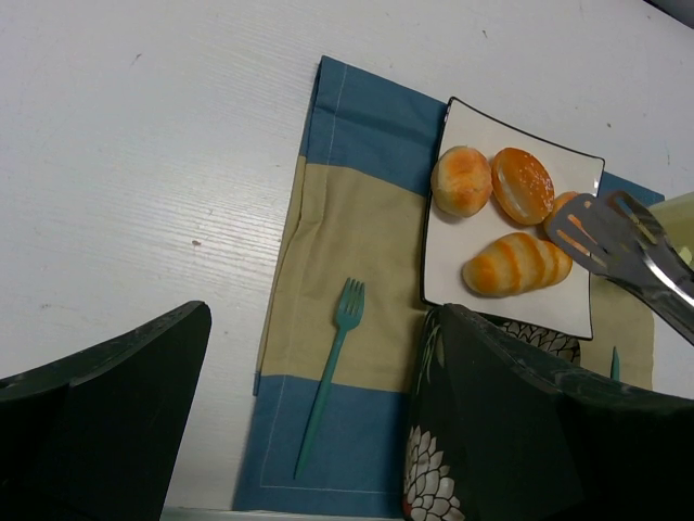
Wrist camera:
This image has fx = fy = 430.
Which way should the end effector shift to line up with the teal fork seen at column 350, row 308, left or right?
right
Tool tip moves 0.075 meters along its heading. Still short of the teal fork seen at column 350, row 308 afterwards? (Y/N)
Y
